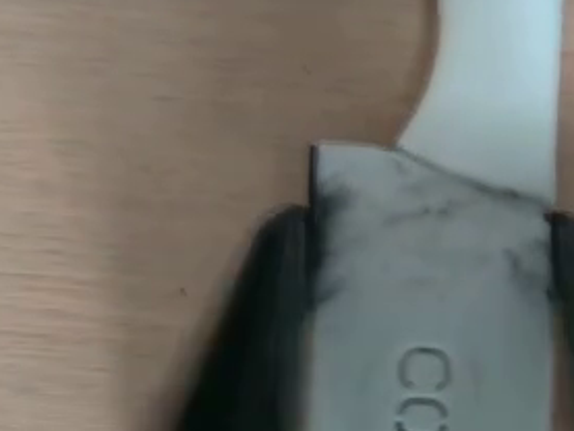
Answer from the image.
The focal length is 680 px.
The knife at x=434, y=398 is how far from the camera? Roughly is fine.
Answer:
123 mm
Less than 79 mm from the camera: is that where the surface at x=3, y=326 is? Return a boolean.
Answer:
false
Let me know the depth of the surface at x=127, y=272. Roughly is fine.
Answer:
164 mm
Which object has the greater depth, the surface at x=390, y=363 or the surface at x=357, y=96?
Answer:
the surface at x=357, y=96
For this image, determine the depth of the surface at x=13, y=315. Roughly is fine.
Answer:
166 mm
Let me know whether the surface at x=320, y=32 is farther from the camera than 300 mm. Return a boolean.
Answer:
false
